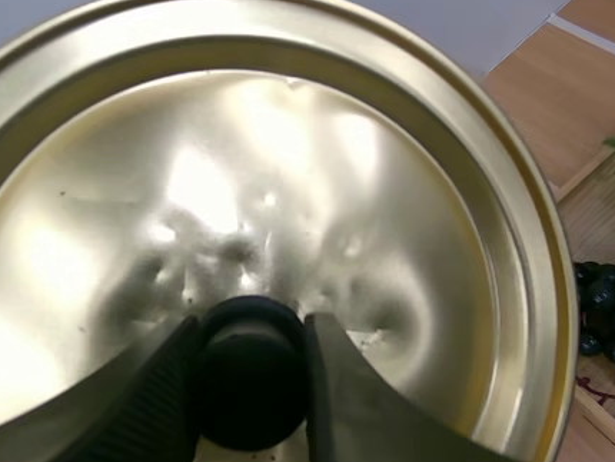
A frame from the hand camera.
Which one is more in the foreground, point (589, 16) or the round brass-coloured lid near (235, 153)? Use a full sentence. Of point (589, 16) and the round brass-coloured lid near (235, 153), the camera is closer to the round brass-coloured lid near (235, 153).
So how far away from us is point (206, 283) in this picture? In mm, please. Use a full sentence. Along the camera's viewing axis, point (206, 283) is 160 mm out.
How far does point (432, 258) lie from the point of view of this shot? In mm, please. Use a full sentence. From where the picture was taken, point (432, 258) is about 168 mm away.
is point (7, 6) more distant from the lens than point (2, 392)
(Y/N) Y
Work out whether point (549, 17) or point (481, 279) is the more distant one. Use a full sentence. Checking point (549, 17) against point (481, 279), the farther from the camera turns out to be point (549, 17).
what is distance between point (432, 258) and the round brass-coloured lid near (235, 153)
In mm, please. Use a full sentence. The distance from point (432, 258) to the round brass-coloured lid near (235, 153) is 67 mm.
